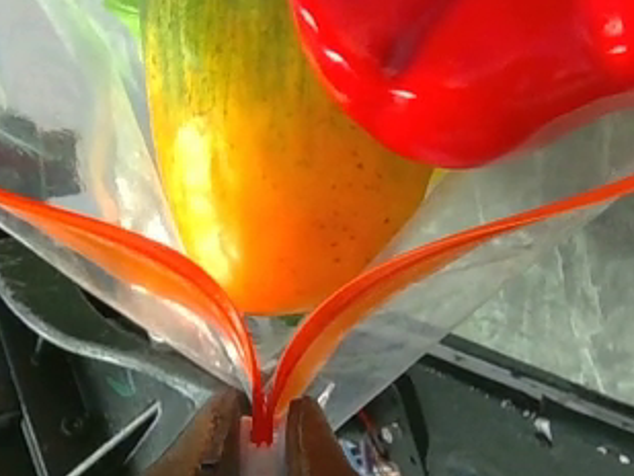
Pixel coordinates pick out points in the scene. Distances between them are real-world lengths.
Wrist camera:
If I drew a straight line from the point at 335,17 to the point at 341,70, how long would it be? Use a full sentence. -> In the real scene, the point at 335,17 and the point at 341,70 are separated by 8 mm, point to point.
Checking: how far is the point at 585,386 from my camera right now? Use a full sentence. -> The camera is separated from the point at 585,386 by 300 mm.
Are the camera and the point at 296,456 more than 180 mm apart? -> No.
